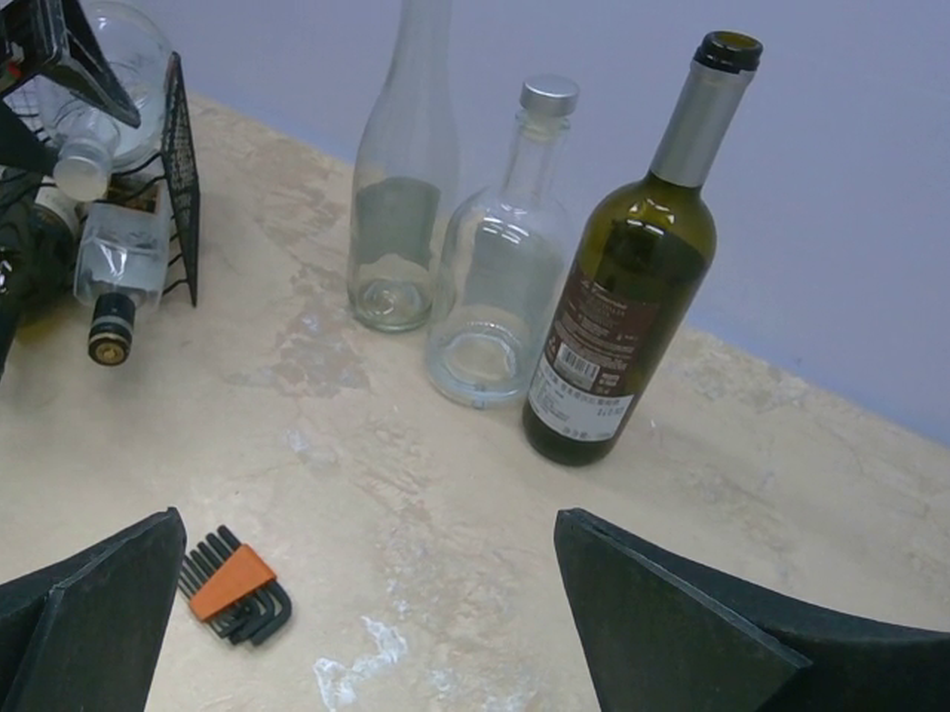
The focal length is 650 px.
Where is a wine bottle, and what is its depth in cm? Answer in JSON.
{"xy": [649, 238], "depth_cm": 34.8}
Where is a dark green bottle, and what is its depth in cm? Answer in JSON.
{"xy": [15, 267], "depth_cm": 48.7}
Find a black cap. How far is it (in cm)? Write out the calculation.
Pixel: (728, 52)
Edges: (701, 44), (758, 59)
Apparent span = sqrt((758 - 701)**2 + (59 - 44)**2) = 59 px
True span ~ 2.6 cm
Distance = focal length * true span / apparent span = 650 * 2.6 / 59 = 28.6 cm
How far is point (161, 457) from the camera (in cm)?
46.0
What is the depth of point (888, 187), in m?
0.469
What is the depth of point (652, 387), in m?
0.546
